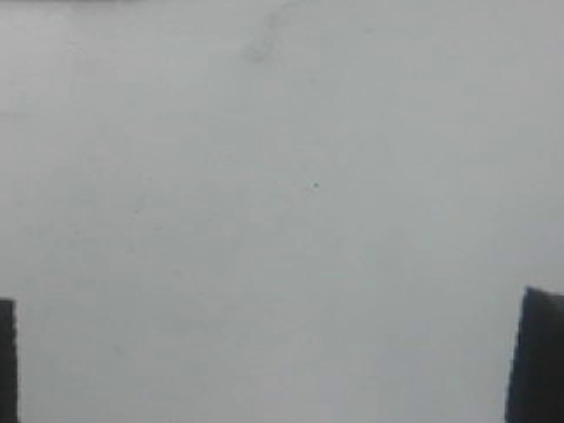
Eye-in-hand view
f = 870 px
Point [475, 306] is how far from the camera? A rough figure will do. Don't use digits.
=> four hundred six millimetres
What distance is point [412, 291] from the camera at? A rough figure will do. Don't use digits.
=> four hundred eleven millimetres
Is point [0, 86] nearer to the point the photo was taken from than point [418, 334]? Write 1 for yes and 0 for no.
=> 0
Depth of point [393, 62] from the viewer? A rough figure will do. Don't use digits.
=> four hundred ninety-eight millimetres
Work out how far point [137, 156] is from the camera's viewpoint. A rough figure will do. Don't use digits.
=> four hundred fifty-nine millimetres
does point [507, 374] exceed 580 millimetres in distance from the camera
Write 1 for yes and 0 for no.
=> 0
Report the point-to-point distance between point [0, 86] and point [475, 306]. A rough figure will do. Don't use digits.
=> two hundred eighty-five millimetres
